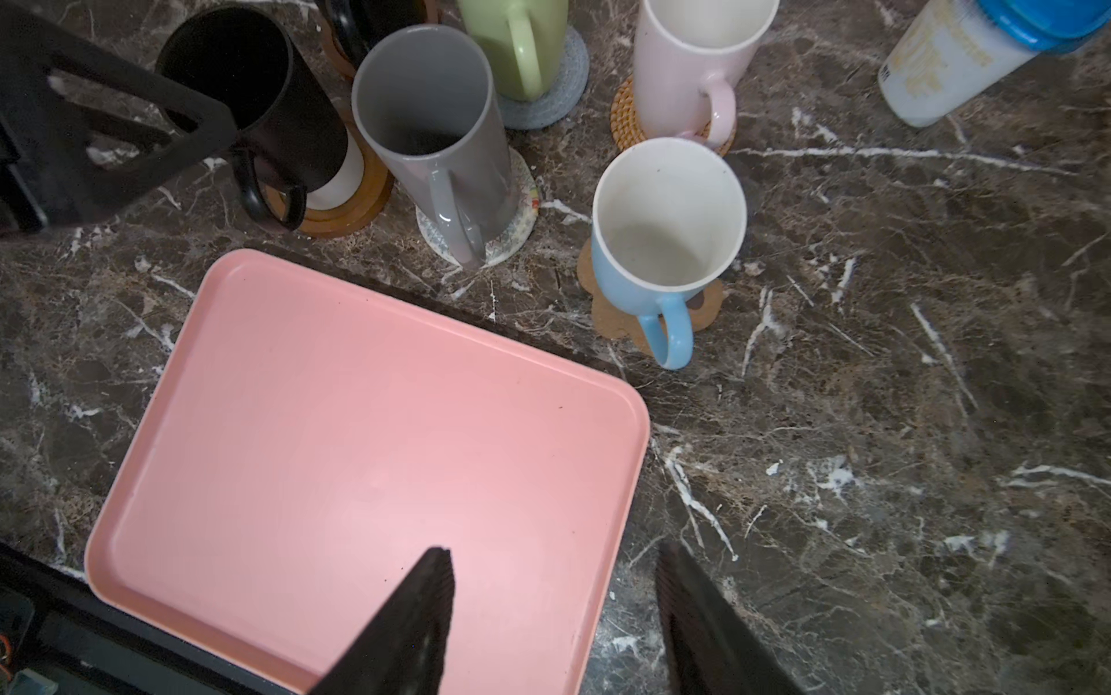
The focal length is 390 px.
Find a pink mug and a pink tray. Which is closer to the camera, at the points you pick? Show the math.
Pink mug: at (684, 90), depth ~ 25.7 cm
Pink tray: at (360, 421), depth ~ 31.1 cm
Comparison: 25.7 < 31.1
Answer: pink mug
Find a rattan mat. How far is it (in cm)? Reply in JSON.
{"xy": [625, 117], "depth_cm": 33.7}
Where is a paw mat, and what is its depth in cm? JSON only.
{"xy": [606, 322], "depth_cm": 31.1}
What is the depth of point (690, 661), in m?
0.077
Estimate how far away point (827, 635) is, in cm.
27.7
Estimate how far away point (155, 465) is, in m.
0.312
